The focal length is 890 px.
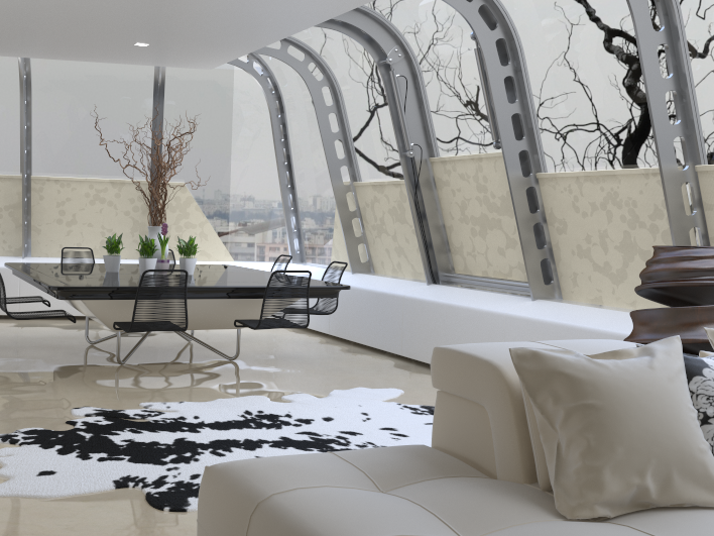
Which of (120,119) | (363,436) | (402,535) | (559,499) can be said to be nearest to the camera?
(402,535)

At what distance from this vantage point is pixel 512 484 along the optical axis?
116 inches

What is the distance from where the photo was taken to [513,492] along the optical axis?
2.83 metres

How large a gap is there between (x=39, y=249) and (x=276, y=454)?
277 inches

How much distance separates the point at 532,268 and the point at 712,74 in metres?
2.19

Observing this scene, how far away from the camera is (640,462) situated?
270 centimetres

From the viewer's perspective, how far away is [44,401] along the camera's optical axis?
6096 mm

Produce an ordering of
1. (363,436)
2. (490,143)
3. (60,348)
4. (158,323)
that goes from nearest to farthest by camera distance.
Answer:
1. (363,436)
2. (158,323)
3. (490,143)
4. (60,348)

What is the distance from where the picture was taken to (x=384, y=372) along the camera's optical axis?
7.84 metres

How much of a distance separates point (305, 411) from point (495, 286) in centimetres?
253

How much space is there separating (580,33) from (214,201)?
6.04m

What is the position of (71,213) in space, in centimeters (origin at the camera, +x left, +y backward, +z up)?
(353, -1087, 67)

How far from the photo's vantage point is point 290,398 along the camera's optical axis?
652 cm

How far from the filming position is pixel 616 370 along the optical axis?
2841 millimetres

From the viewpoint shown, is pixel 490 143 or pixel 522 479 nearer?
pixel 522 479

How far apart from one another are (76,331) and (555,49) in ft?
19.4

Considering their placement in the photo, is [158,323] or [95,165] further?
[95,165]

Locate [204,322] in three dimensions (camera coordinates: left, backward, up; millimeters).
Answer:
(1315, -7663, -467)

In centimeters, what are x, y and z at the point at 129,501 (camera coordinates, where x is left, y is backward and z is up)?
(104, -408, -106)

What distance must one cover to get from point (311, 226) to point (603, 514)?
881cm

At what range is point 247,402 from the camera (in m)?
6.31

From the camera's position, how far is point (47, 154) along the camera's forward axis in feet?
34.9
